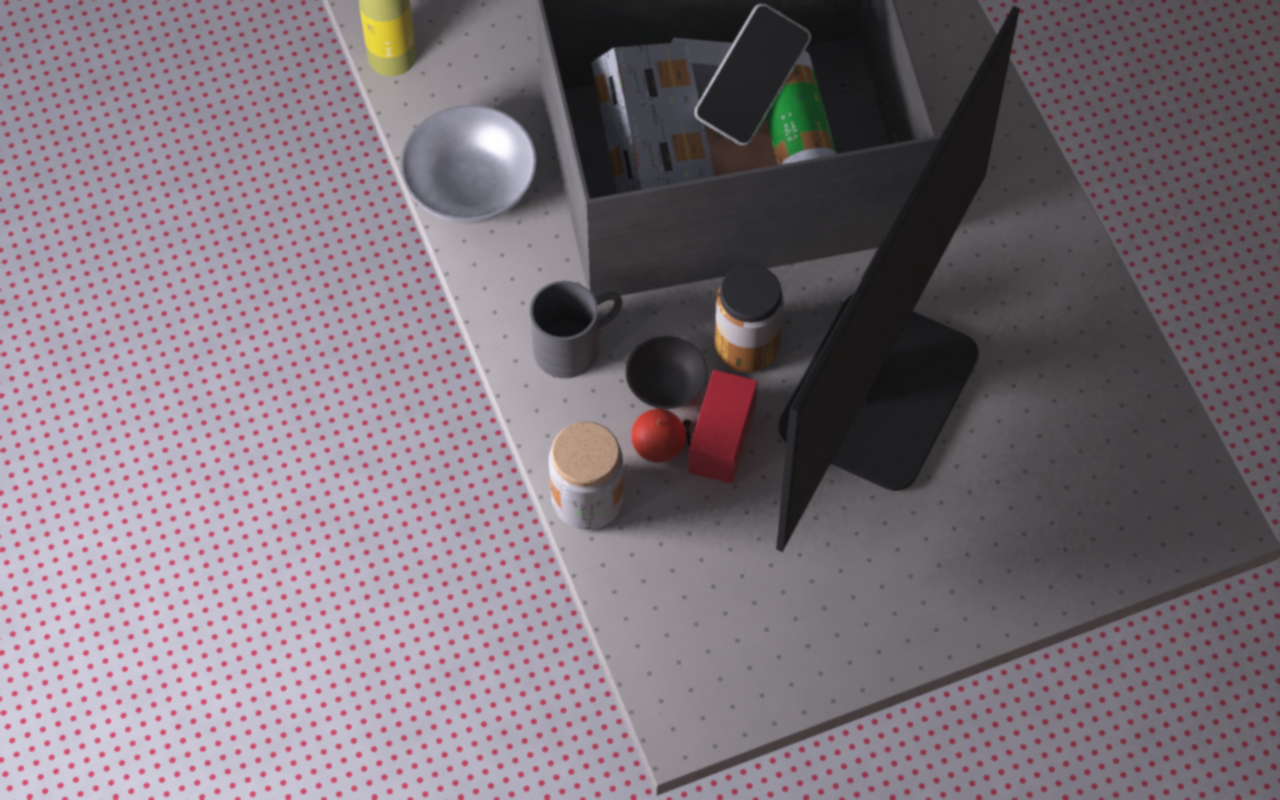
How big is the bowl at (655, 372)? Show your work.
Real span ~ 9.4 cm
Endpoints: (625, 372), (707, 372)
Apparent span = 707 - 625 = 82 px
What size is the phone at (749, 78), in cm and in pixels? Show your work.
Real span ~ 15.2 cm
Endpoints: (719, 131), (786, 17)
Apparent span = sqrt((786 - 719)**2 + (131 - 17)**2) = 132 px
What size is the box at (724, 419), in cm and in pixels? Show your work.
Real span ~ 11.8 cm
Endpoints: (707, 477), (737, 376)
Apparent span = sqrt((737 - 707)**2 + (477 - 376)**2) = 105 px
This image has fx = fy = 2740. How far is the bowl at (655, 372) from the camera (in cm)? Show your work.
Distance from the camera = focal length * real span / apparent span = 2740 * 9.4 / 82 = 314.1 cm
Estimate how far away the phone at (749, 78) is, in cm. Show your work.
Distance from the camera = focal length * real span / apparent span = 2740 * 15.2 / 132 = 315.5 cm
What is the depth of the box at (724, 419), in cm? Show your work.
Distance from the camera = focal length * real span / apparent span = 2740 * 11.8 / 105 = 307.9 cm
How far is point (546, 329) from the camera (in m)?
3.189
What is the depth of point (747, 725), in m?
2.968
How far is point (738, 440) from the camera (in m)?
3.054
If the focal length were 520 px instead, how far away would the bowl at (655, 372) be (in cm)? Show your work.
Distance from the camera = focal length * real span / apparent span = 520 * 9.4 / 82 = 59.6 cm
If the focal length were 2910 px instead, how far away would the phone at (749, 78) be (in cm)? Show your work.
Distance from the camera = focal length * real span / apparent span = 2910 * 15.2 / 132 = 335.1 cm
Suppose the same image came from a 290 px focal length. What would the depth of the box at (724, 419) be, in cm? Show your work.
Distance from the camera = focal length * real span / apparent span = 290 * 11.8 / 105 = 32.6 cm
